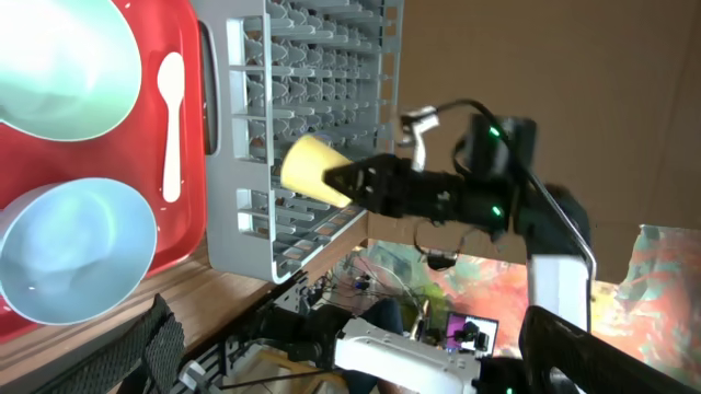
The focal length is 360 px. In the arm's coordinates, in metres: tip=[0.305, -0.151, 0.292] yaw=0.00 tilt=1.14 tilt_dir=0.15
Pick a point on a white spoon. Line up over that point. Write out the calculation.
White spoon: pixel (171, 71)
Spot straight below the gripper: left of the image
Gap right in the image ~ 0.200 m
Gap up in the image ~ 0.070 m
Image right, in the arm's axes = (cos(yaw), sin(yaw)) = (cos(0.00), sin(0.00)) = (1.000, 0.000)
Image up, in the arm's axes = (-sin(yaw), cos(yaw)) = (0.000, 1.000)
Move = gap right * image right + gap up * image up = 0.200 * (1.000, 0.000) + 0.070 * (0.000, 1.000) = (0.200, 0.070) m
New position = tip + move = (0.305, -0.151) + (0.200, 0.070) = (0.505, -0.081) m
Length of the move = sqrt(0.200**2 + 0.070**2) = 0.212 m
Already lined up (within 0.02 m)? 0.212 >= 0.02, so no
